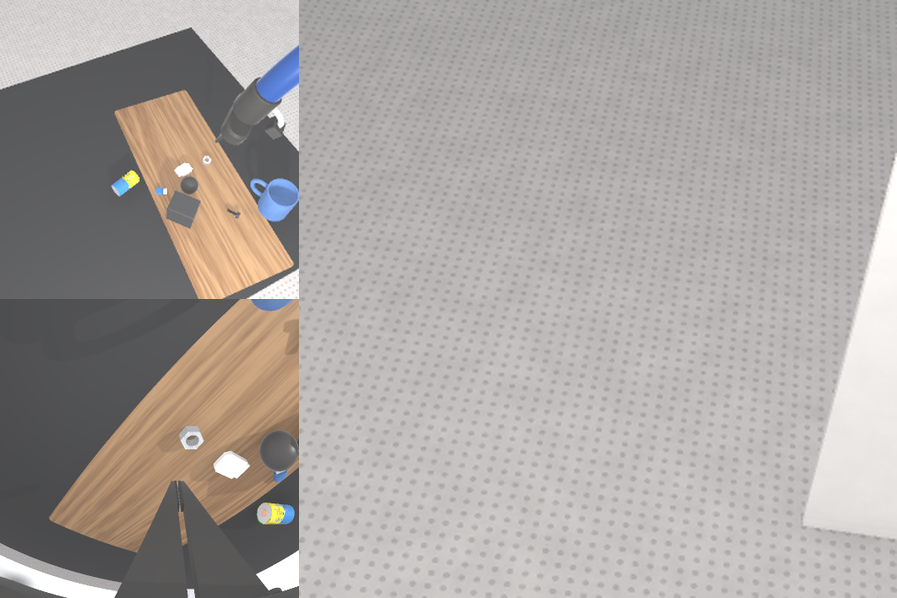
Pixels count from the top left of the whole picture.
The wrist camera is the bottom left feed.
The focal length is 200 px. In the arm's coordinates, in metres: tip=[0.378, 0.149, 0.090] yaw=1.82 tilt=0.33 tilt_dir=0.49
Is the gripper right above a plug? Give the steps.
Plug: at (231, 464)
Where the gripper would land: (167, 430)
Error right in the picture ~ 0.069 m
Error up in the picture ~ -0.042 m
Picture right, in the arm's axes = (cos(yaw), sin(yaw)) = (cos(1.82), sin(1.82)) = (-0.247, 0.969)
Picture up, in the arm's axes = (-sin(yaw), cos(yaw)) = (-0.969, -0.247)
Move = error right * picture right + error up * picture up = 0.069 * (-0.247, 0.969) + (-0.042) * (-0.969, -0.247) = (0.024, 0.077) m
Goal = tip + move = (0.378, 0.149) + (0.024, 0.077) = (0.402, 0.226) m
Length of the move = sqrt(0.024**2 + 0.077**2) = 0.081 m
Lined up (within 0.02 m)? 0.081 >= 0.02, so no
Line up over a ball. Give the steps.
Ball: at (279, 450)
Where the gripper would land: (167, 430)
Error right in the picture ~ 0.102 m
Error up in the picture ~ -0.004 m
Picture right, in the arm's axes = (cos(yaw), sin(yaw)) = (cos(1.82), sin(1.82)) = (-0.247, 0.969)
Picture up, in the arm's axes = (-sin(yaw), cos(yaw)) = (-0.969, -0.247)
Move = error right * picture right + error up * picture up = 0.102 * (-0.247, 0.969) + (-0.004) * (-0.969, -0.247) = (-0.021, 0.100) m
Goal = tip + move = (0.378, 0.149) + (-0.021, 0.100) = (0.357, 0.249) m
Length of the move = sqrt((-0.021)**2 + 0.100**2) = 0.102 m
Lined up before moving (within 0.02 m)? 0.102 >= 0.02, so no
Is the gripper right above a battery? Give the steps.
Battery: at (275, 514)
Where the gripper would land: (167, 430)
Error right in the picture ~ 0.158 m
Error up in the picture ~ -0.134 m
Picture right, in the arm's axes = (cos(yaw), sin(yaw)) = (cos(1.82), sin(1.82)) = (-0.247, 0.969)
Picture up, in the arm's axes = (-sin(yaw), cos(yaw)) = (-0.969, -0.247)
Move = error right * picture right + error up * picture up = 0.158 * (-0.247, 0.969) + (-0.134) * (-0.969, -0.247) = (0.091, 0.186) m
Goal = tip + move = (0.378, 0.149) + (0.091, 0.186) = (0.469, 0.335) m
Length of the move = sqrt(0.091**2 + 0.186**2) = 0.207 m
Lined up (within 0.02 m)? 0.207 >= 0.02, so no
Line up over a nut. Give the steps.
Nut: at (193, 442)
Where the gripper would land: (167, 430)
Error right in the picture ~ 0.024 m
Error up in the picture ~ -0.011 m
Picture right, in the arm's axes = (cos(yaw), sin(yaw)) = (cos(1.82), sin(1.82)) = (-0.247, 0.969)
Picture up, in the arm's axes = (-sin(yaw), cos(yaw)) = (-0.969, -0.247)
Move = error right * picture right + error up * picture up = 0.024 * (-0.247, 0.969) + (-0.011) * (-0.969, -0.247) = (0.005, 0.026) m
Goal = tip + move = (0.378, 0.149) + (0.005, 0.026) = (0.383, 0.175) m
Length of the move = sqrt(0.005**2 + 0.026**2) = 0.026 m
Lined up before moving (within 0.02 m)? 0.026 >= 0.02, so no
